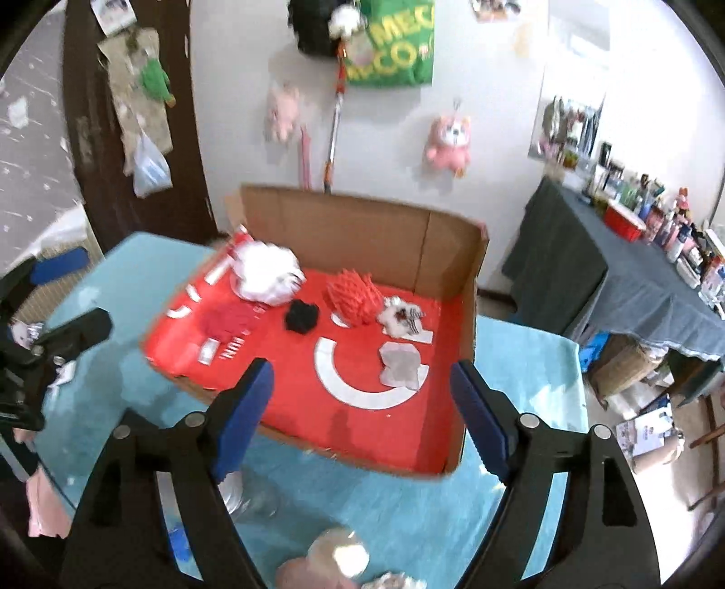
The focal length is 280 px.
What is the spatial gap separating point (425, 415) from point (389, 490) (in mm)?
92

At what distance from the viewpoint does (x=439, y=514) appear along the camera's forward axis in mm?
196

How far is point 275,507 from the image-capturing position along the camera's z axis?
195 millimetres

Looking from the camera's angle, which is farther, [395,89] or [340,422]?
[395,89]

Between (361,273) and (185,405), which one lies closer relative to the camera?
(185,405)

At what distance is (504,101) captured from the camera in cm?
80.6

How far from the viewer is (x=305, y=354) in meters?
0.33

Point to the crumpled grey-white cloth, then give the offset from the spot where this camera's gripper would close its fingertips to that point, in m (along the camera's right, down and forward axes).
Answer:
(398, 363), offset (0.043, 0.049, 0.182)

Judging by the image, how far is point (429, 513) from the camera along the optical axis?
0.648ft

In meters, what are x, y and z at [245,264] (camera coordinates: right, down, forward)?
(-0.152, -0.033, 0.350)

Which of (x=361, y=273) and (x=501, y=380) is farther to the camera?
(x=361, y=273)

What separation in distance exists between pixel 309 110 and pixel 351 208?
103.6 centimetres

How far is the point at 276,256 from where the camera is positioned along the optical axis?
1.212 feet

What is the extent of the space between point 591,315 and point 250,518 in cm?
78.9

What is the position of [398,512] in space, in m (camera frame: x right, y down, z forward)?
(0.036, 0.211, 0.201)

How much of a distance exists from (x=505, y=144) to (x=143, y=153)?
1.61m

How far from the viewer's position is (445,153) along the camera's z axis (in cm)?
96.8

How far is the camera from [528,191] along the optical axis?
101.4 centimetres
